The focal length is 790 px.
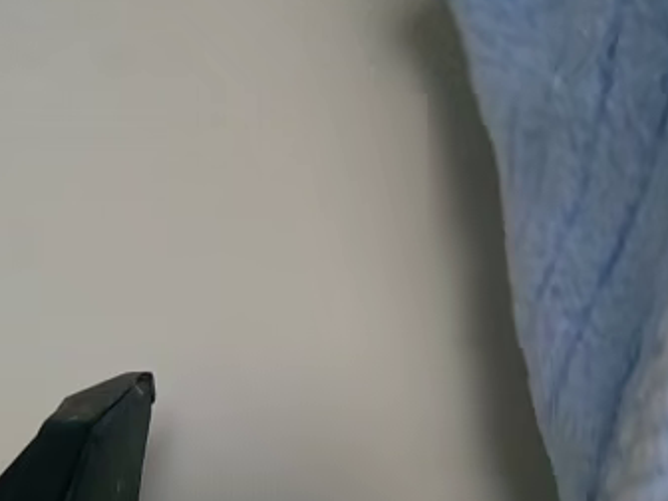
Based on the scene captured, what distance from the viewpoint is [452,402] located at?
0.155m

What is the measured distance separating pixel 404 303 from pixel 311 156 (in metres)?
0.048

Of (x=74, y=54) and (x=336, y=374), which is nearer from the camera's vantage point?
(x=336, y=374)

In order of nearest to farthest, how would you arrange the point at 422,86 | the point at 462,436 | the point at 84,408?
the point at 84,408, the point at 462,436, the point at 422,86

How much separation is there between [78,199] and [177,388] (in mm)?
59

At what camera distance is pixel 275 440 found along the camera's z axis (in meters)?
0.150

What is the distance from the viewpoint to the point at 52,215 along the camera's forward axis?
0.606 ft

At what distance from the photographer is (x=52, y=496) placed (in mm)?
88

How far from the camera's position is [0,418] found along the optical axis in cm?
15.2

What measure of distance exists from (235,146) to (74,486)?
122mm

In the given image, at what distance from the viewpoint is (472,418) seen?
0.152 metres

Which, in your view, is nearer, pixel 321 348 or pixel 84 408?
pixel 84 408

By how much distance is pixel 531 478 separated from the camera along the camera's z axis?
14.4cm

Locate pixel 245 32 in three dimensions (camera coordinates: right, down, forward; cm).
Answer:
(-2.5, -6.1, 22.7)

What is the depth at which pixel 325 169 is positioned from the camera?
19.3 centimetres

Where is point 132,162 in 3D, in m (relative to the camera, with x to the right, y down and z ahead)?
(-0.050, -0.022, 0.196)

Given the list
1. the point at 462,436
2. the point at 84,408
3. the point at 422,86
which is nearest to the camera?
the point at 84,408

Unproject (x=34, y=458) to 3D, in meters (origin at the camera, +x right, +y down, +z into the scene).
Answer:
(-0.037, 0.026, 0.094)

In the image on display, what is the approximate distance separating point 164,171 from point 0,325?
5.4 centimetres

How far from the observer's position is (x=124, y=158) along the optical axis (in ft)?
0.645

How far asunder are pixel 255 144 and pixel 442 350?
0.241 ft

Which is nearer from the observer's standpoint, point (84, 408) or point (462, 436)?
point (84, 408)
